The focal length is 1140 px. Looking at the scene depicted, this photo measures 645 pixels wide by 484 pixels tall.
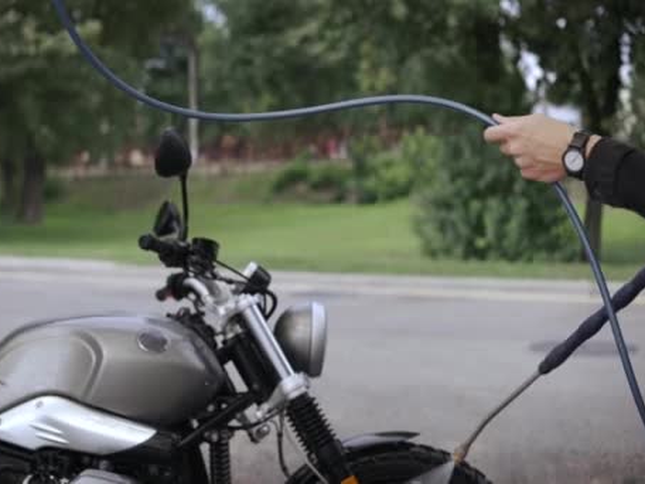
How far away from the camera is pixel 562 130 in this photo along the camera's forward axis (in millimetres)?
2046

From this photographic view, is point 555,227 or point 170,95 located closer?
point 555,227

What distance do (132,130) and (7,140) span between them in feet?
14.1

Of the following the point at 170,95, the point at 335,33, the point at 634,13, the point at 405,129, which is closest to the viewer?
the point at 634,13

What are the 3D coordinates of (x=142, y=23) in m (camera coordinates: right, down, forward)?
(-4.46, -5.40, 28.04)

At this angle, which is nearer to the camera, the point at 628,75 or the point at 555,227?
the point at 628,75

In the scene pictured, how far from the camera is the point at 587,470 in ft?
15.0

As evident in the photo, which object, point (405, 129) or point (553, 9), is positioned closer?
point (553, 9)

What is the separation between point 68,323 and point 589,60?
11.4 metres

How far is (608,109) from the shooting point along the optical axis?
14.7m

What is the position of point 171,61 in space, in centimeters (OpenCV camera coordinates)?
(-736, -881, 5547)

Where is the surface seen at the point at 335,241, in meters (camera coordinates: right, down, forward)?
(0.28, -0.01, 23.70)

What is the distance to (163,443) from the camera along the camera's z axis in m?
2.42

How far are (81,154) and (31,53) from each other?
12.0 meters

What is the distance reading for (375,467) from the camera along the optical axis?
2.57 m

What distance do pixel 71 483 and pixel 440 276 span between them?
34.1 feet

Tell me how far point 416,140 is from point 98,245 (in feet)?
29.3

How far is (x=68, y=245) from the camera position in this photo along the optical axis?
2219 centimetres

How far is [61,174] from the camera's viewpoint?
162 feet

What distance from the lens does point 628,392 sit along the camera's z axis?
258 inches

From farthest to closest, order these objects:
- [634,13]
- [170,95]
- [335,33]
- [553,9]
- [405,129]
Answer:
1. [170,95]
2. [405,129]
3. [335,33]
4. [553,9]
5. [634,13]

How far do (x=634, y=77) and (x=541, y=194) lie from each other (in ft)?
11.8

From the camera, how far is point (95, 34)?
74.9ft
